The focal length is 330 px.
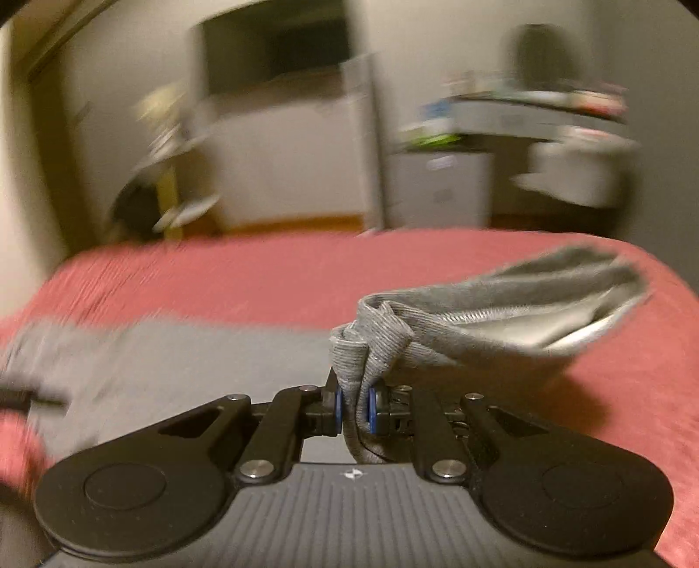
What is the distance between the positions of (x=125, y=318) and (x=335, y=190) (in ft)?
5.46

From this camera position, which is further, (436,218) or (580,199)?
(436,218)

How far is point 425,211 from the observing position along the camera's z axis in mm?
1477

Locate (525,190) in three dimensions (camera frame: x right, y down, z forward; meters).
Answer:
(0.841, -0.530, 1.407)

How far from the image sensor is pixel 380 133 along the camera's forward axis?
1.49m

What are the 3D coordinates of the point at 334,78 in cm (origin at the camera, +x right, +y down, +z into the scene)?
(-12.3, -123.0, 154.4)

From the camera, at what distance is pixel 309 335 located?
0.34 metres

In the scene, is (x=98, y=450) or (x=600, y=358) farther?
(x=600, y=358)

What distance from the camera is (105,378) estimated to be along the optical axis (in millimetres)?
326

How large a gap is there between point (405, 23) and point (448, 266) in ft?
5.28

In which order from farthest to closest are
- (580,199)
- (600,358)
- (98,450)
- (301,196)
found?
(301,196) > (580,199) > (600,358) > (98,450)

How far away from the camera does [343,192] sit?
1.94m

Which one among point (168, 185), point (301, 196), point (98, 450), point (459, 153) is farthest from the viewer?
point (301, 196)

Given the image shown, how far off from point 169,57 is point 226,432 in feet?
7.94

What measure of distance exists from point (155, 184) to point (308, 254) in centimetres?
190.8

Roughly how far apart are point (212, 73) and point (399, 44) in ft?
3.61

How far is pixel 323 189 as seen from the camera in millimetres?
1945

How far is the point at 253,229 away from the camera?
2131 millimetres

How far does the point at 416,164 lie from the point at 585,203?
0.77 metres

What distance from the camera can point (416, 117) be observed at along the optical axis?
1.54 m

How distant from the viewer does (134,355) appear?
1.163 feet

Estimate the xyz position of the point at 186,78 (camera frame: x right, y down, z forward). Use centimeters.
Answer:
(-109.3, -140.0, 153.5)

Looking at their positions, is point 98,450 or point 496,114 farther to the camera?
point 496,114
